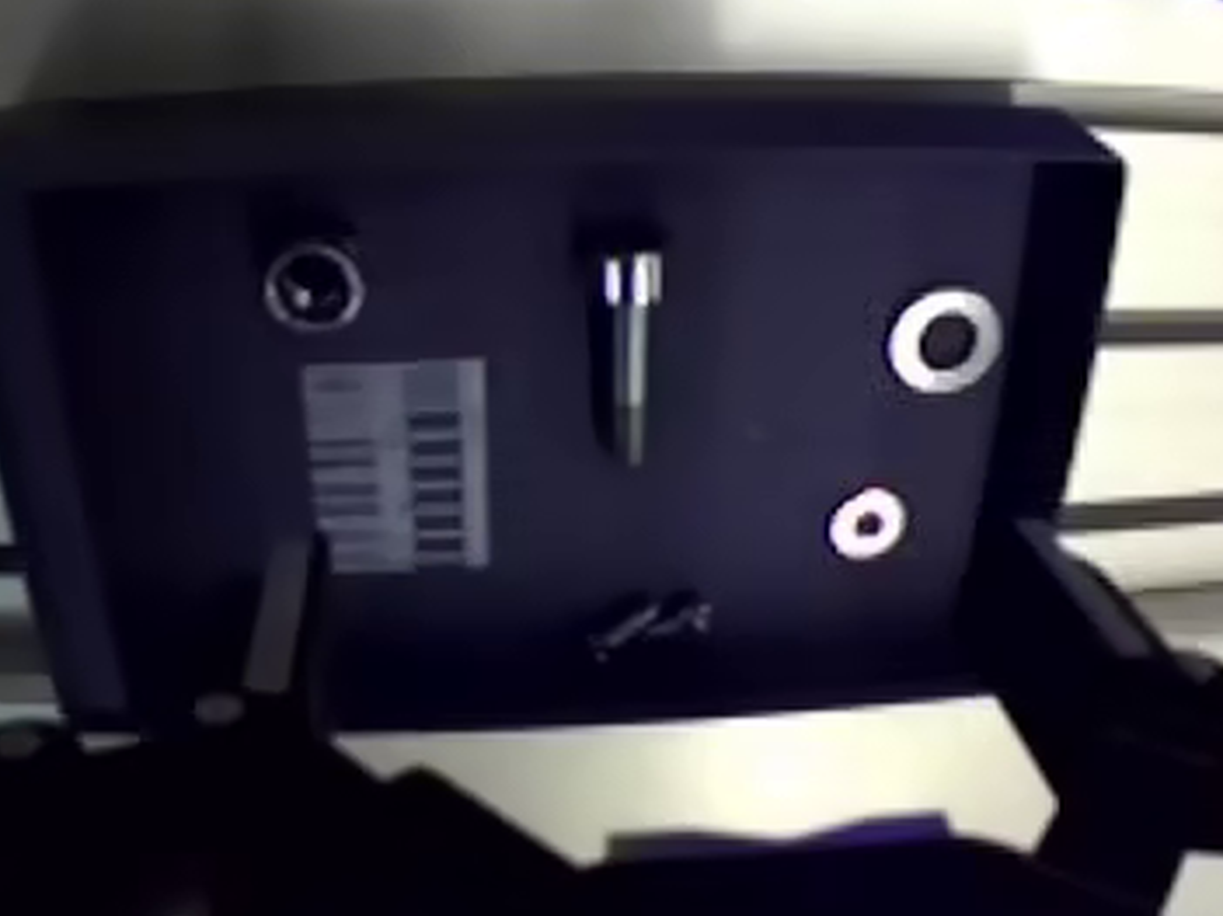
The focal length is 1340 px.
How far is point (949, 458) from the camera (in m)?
0.272
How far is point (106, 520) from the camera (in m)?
0.268
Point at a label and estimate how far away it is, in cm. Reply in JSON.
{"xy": [395, 437], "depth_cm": 26.9}
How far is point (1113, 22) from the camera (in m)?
0.230
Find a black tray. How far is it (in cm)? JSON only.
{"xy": [820, 203], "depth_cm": 24.4}
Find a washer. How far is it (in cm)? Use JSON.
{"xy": [949, 304], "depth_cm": 25.0}
